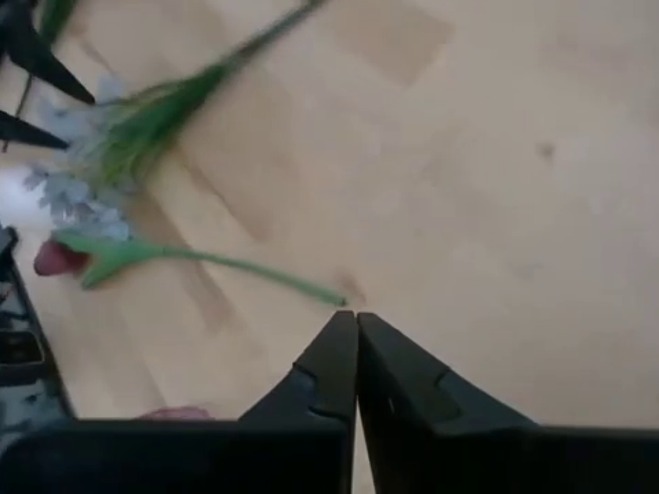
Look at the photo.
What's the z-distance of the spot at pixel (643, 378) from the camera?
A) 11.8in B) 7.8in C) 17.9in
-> B)
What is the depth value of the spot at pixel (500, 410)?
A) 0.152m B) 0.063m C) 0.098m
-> B)
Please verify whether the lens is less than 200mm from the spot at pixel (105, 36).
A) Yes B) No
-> B)
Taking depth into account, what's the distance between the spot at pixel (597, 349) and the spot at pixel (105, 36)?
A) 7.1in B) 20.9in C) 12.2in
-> B)
